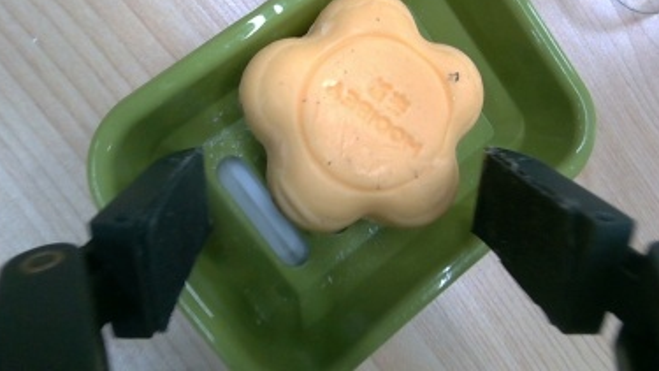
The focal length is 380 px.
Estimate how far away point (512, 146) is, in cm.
12.3
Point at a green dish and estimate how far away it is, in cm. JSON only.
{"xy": [304, 317], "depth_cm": 12.2}
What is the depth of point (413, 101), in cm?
7.6
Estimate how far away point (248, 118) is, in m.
0.079
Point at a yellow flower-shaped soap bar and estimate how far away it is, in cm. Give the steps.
Position in the image: (361, 94)
Edges: (269, 189), (463, 55)
Size in the image = √((463 − 269)² + (189 − 55)²) = 236 px
Actual size ≈ 4.9 cm
Depth = focal length × actual size / size in the image = 380 × 4.9 / 236 = 7.9 cm
